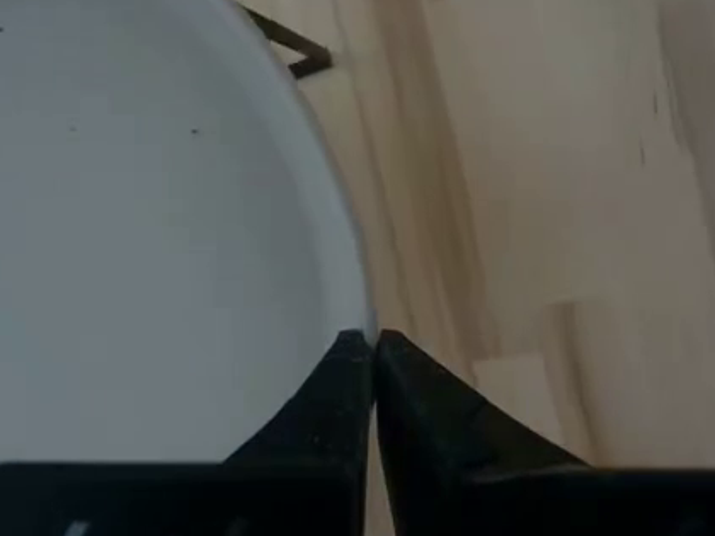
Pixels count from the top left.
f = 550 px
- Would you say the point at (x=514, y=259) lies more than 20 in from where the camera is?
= no
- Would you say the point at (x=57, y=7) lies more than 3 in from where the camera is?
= yes
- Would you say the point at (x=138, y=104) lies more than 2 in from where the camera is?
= yes
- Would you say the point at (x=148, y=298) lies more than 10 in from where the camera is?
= no
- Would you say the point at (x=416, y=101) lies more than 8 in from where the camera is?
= yes
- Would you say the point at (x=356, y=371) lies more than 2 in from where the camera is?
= yes
